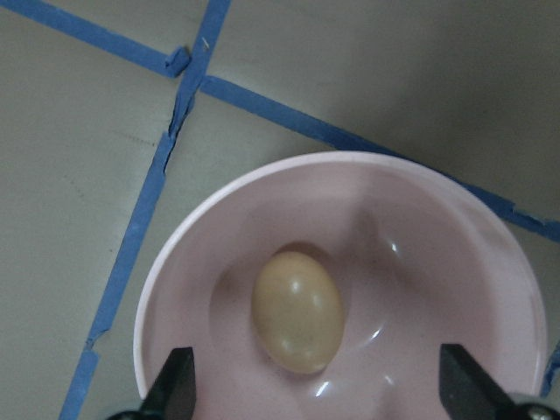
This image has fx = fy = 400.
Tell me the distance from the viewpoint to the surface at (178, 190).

It's about 20.6 centimeters away.

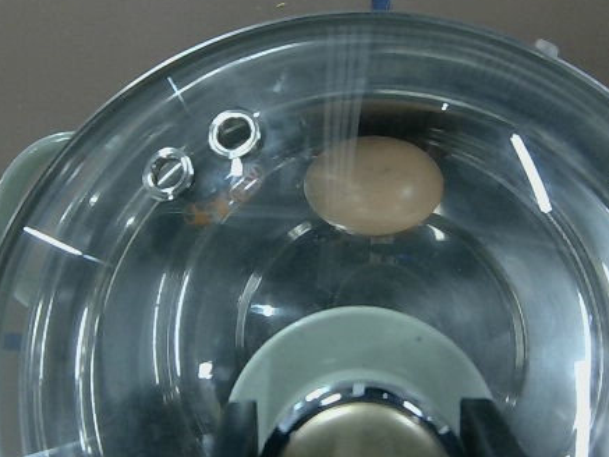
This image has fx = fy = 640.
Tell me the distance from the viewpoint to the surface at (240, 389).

It's about 16.9 centimeters away.

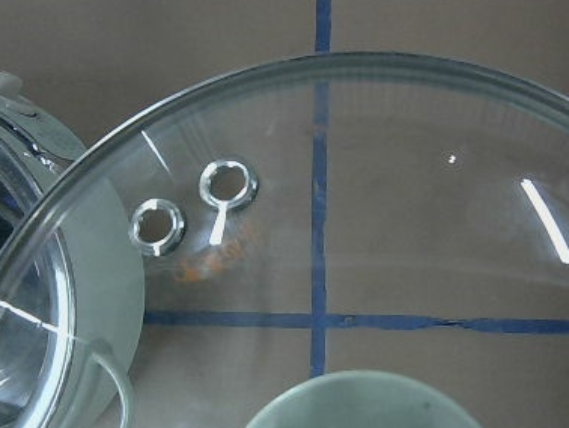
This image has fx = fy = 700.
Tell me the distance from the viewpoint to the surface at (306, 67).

It's about 20.4 centimeters away.

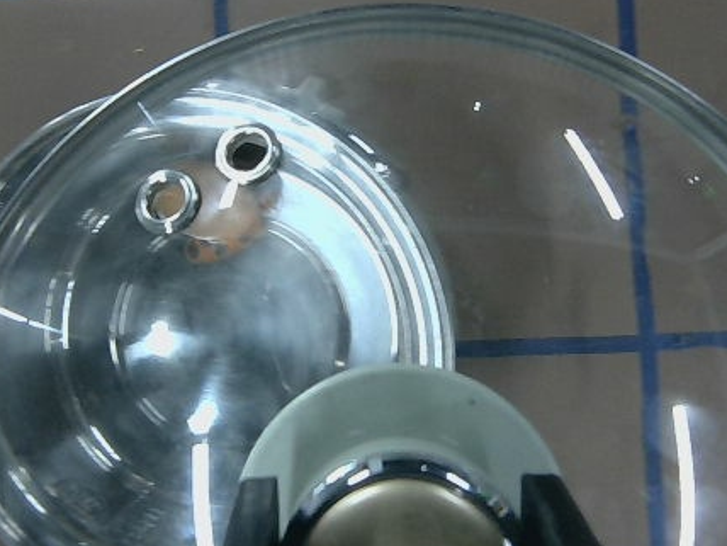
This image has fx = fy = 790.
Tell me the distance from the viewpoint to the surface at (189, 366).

It's about 27.1 centimeters away.

